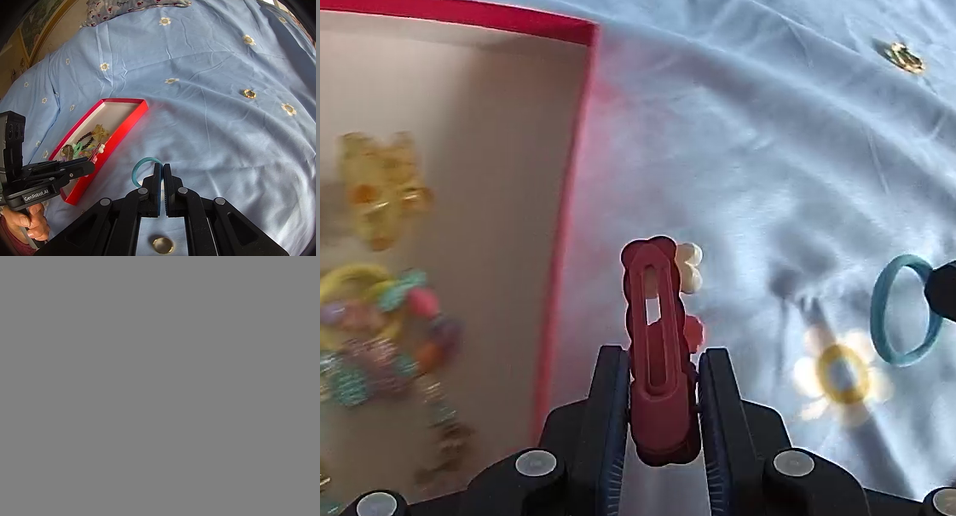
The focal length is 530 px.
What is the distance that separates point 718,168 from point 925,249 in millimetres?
114

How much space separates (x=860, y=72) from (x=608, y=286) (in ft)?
0.724

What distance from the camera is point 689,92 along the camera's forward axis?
0.260m

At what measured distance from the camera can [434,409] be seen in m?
0.152

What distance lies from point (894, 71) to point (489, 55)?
0.822 ft

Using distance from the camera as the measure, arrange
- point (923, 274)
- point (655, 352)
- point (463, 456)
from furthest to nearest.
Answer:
point (923, 274) → point (463, 456) → point (655, 352)

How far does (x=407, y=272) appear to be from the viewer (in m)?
0.177

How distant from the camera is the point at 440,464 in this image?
0.143m

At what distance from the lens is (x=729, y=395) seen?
101 mm

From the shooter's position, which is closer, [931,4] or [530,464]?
[530,464]

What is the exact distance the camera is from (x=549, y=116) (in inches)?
9.21

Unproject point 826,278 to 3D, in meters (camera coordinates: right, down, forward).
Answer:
(0.081, 0.009, 0.217)

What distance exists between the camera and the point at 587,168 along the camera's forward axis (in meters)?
0.224

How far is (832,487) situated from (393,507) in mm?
68

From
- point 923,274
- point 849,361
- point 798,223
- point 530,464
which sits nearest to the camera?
point 530,464

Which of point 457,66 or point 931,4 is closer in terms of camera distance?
point 457,66

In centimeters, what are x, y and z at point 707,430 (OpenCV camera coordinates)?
(1.3, 3.4, 9.8)

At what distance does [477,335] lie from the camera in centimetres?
17.0

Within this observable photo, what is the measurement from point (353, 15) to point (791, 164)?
24.6cm

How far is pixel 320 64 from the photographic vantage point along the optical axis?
22.3cm

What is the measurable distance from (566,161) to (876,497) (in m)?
0.170

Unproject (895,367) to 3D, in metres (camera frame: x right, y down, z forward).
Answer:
(0.106, 0.047, 0.197)

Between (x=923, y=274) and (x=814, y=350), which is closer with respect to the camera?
(x=923, y=274)
